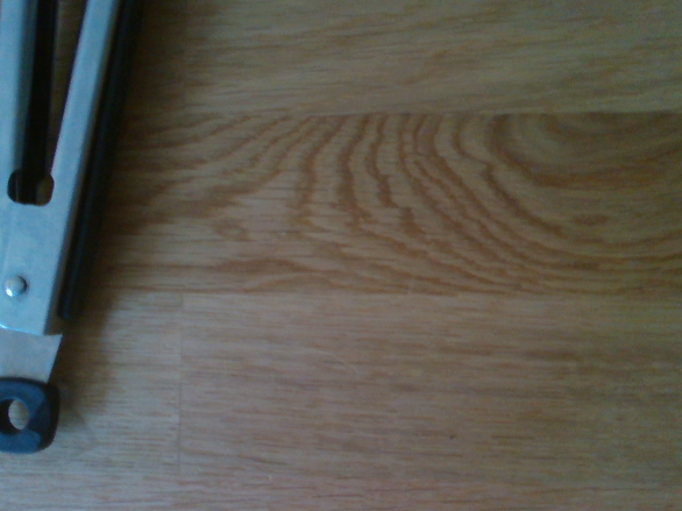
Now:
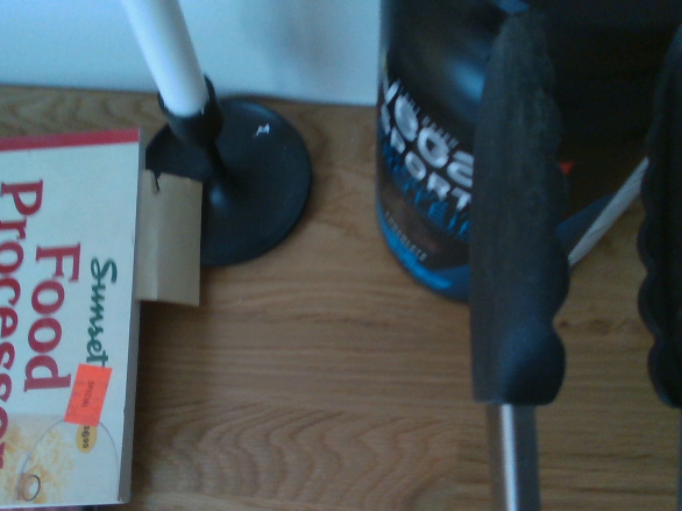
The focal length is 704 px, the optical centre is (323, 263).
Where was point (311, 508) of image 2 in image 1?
out of view
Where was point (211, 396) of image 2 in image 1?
out of view
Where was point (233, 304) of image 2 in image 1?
out of view
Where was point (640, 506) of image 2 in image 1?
out of view
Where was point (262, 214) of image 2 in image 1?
out of view
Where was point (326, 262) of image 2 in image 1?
out of view
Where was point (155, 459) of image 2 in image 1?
out of view
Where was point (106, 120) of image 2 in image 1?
out of view
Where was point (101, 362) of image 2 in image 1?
out of view
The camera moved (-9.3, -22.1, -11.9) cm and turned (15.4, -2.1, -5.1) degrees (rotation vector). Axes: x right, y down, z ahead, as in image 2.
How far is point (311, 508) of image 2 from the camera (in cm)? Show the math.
Same point in image 1: out of view, so can't triangulate
Depth by eye ~ 36.4 cm
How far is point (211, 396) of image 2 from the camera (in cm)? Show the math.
Same point in image 1: out of view, so can't triangulate
Depth by eye ~ 38.3 cm
